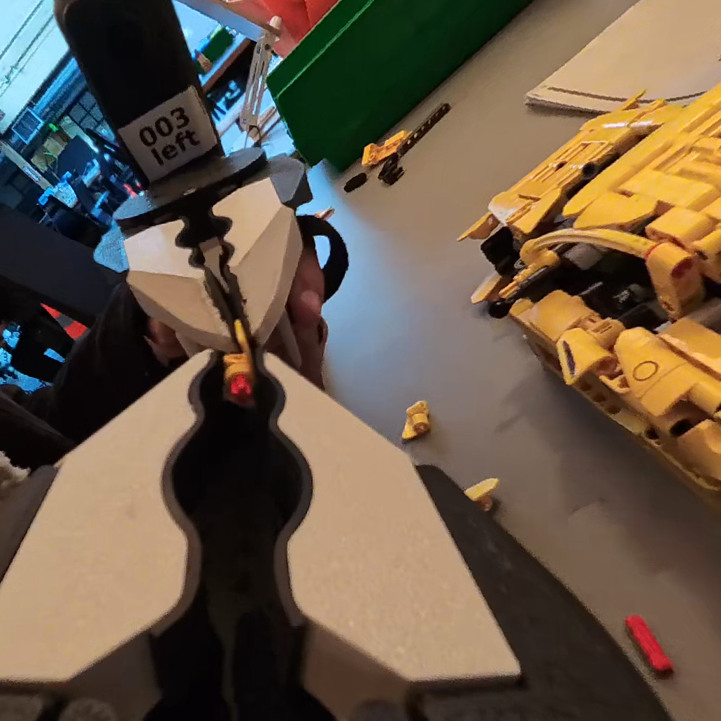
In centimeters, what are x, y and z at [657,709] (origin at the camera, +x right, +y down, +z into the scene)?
(3.1, 3.8, 6.5)

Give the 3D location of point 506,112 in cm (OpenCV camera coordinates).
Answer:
(9.6, -17.8, 46.8)

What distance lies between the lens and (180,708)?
201 millimetres

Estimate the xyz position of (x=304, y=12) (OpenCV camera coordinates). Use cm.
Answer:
(-11.9, -59.9, 104.8)

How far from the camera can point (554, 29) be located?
1.701 feet

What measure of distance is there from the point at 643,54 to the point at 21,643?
17.17 inches

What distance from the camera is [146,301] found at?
178 millimetres

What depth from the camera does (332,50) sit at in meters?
0.562

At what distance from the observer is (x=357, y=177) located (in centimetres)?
56.5

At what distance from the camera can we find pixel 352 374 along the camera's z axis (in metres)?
0.350

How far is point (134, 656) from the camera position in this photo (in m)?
0.059

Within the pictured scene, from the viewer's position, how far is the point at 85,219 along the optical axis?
13.581 ft

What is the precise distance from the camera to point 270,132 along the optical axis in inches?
42.11
